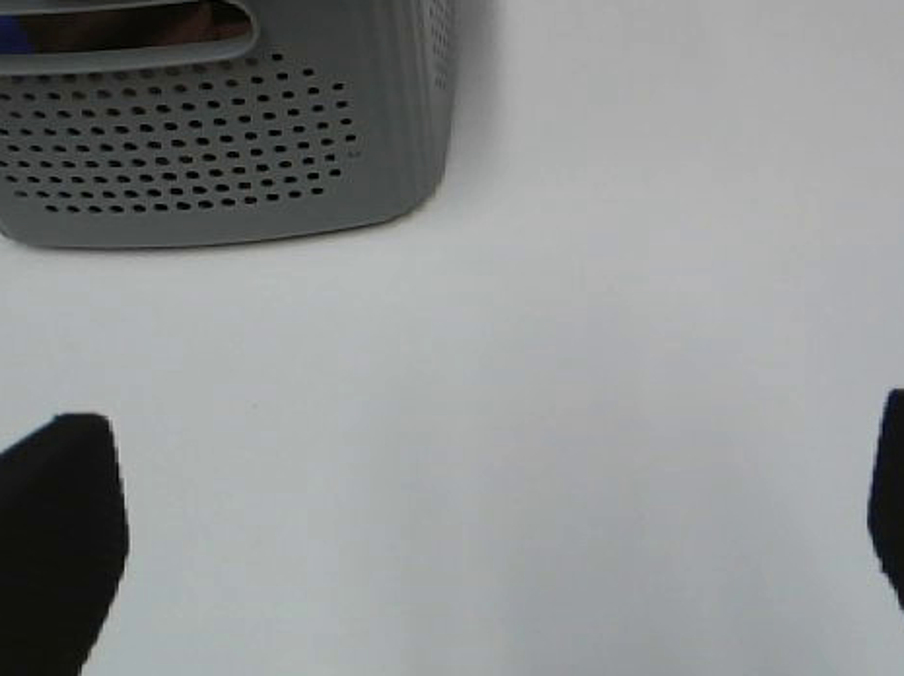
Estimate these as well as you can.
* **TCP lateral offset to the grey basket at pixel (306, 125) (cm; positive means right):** -7.5
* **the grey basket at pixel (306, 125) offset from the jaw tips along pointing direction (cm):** 29.9
